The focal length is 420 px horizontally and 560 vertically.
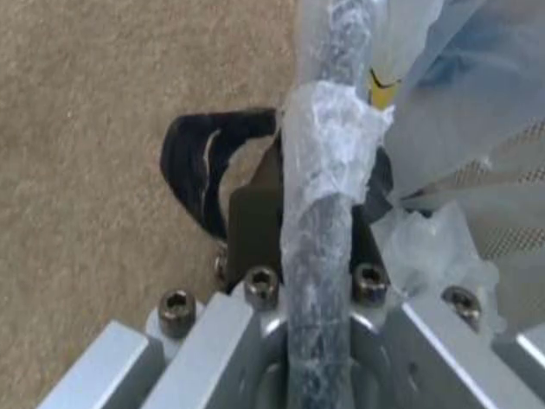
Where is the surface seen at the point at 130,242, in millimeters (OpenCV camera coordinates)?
(-110, 22, 320)

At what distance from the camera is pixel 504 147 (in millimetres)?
246

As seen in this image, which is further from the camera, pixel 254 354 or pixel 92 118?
pixel 92 118

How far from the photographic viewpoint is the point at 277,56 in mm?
389

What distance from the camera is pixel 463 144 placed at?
0.816 ft

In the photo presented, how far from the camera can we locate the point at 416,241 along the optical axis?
0.970ft

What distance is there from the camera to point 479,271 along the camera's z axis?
0.911ft

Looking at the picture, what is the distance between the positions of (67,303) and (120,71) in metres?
0.146

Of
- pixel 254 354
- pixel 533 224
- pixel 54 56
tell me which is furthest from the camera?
pixel 54 56

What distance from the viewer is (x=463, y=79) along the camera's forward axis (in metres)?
0.220

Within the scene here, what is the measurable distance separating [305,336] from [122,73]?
29.9 cm

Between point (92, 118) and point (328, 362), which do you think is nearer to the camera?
point (328, 362)

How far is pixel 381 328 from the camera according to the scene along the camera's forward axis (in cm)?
9.7

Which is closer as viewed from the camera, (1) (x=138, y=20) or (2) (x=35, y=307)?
(2) (x=35, y=307)

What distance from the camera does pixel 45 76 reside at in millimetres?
321

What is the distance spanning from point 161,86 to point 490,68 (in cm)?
24.7

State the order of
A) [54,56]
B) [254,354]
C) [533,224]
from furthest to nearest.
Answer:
[54,56], [533,224], [254,354]

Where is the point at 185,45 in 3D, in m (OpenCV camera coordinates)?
(-0.077, -0.105, 0.362)

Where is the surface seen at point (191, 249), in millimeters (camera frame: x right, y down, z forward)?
(-65, 27, 336)

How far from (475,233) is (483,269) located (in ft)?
0.059

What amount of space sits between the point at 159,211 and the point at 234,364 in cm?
26.5

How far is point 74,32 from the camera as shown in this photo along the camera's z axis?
33.4 centimetres
